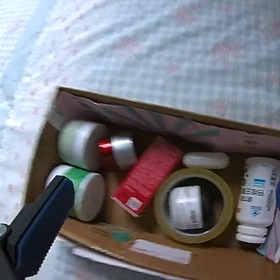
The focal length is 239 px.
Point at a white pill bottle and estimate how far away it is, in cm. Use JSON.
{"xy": [259, 199], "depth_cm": 25.0}
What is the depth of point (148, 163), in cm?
29.2
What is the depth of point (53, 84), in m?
0.404
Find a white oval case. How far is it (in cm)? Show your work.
Position in the image: (206, 160)
Endpoints: (182, 160), (229, 160)
Span in pixels = 229 - 182 = 47 px
Actual span: about 5.8 cm
Depth = focal length * actual span / span in pixels = 239 * 5.8 / 47 = 29.5 cm
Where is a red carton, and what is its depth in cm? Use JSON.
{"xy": [150, 181], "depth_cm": 28.3}
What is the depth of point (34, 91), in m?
0.406
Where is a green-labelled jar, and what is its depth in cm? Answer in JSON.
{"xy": [82, 191], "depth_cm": 26.3}
